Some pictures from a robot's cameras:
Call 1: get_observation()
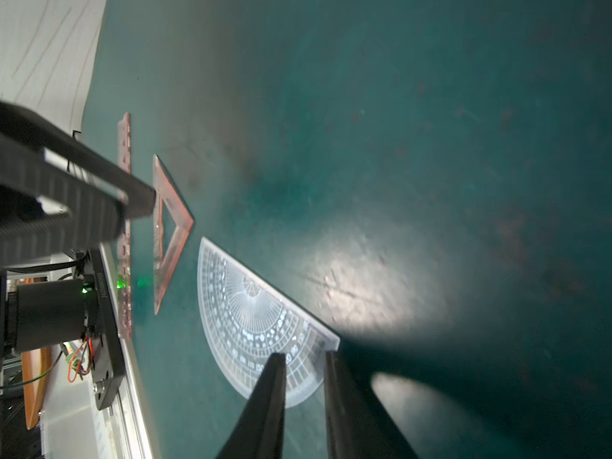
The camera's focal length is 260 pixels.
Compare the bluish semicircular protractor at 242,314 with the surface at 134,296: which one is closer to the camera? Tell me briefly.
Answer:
The nearer one is the bluish semicircular protractor at 242,314.
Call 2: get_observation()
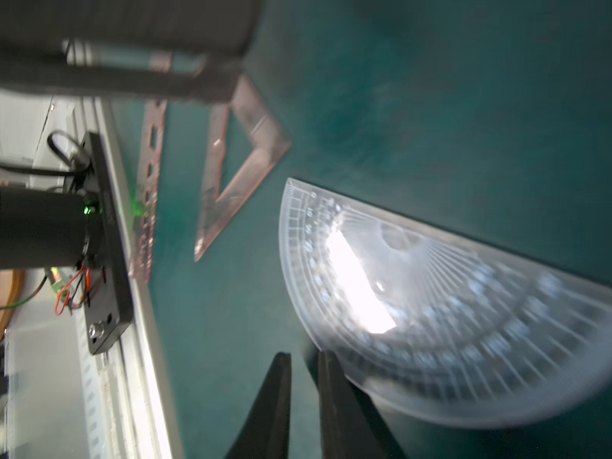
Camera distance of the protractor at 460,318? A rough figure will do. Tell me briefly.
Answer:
The depth is 8 cm.
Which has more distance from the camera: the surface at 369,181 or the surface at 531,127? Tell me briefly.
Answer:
The surface at 369,181, I'd say.
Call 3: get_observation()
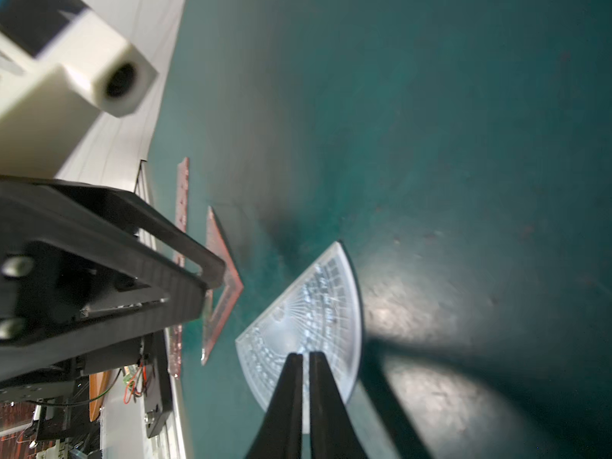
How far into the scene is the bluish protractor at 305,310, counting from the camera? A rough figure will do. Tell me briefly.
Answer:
About 13 cm.
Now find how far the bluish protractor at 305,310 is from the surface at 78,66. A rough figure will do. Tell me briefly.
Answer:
I'd say 13 cm.
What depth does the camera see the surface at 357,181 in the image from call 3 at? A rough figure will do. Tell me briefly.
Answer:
11 cm, roughly.
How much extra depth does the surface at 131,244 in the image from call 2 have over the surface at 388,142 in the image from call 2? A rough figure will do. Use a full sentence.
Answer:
The surface at 131,244 in the image from call 2 is farther by 11 cm.
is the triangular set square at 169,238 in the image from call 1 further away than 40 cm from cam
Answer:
nope
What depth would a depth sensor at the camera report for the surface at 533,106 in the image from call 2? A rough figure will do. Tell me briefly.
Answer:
Its depth is about 7 cm.
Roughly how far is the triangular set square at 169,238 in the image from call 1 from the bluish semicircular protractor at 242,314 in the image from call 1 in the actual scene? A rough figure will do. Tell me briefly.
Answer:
Straight line: 10 cm.
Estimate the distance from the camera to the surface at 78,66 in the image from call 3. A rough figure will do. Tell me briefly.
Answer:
Estimated at 9 cm.
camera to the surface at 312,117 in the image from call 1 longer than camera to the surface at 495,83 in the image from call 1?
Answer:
yep
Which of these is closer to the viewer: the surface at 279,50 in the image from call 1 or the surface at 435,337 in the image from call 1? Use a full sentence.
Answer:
I'd say the surface at 435,337 in the image from call 1.
